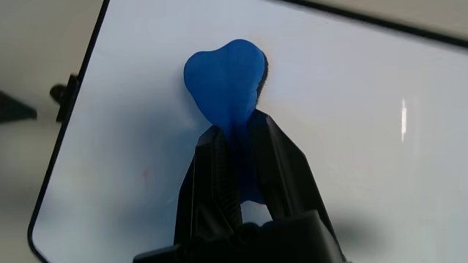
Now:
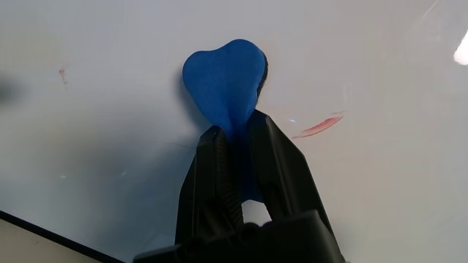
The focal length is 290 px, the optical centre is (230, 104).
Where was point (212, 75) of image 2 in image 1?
moved
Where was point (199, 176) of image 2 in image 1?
on the gripper
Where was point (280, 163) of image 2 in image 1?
on the gripper
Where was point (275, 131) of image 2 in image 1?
on the gripper
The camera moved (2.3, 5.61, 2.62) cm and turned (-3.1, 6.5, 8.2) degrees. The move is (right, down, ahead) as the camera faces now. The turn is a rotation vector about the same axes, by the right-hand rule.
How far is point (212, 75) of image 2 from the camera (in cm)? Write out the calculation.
Same point in image 1: it moved, so can't triangulate
Depth ≈ 13.4 cm
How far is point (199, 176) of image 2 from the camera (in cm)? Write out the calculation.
Same point in image 1: it moves with the camera, so can't triangulate
Depth ≈ 9.4 cm
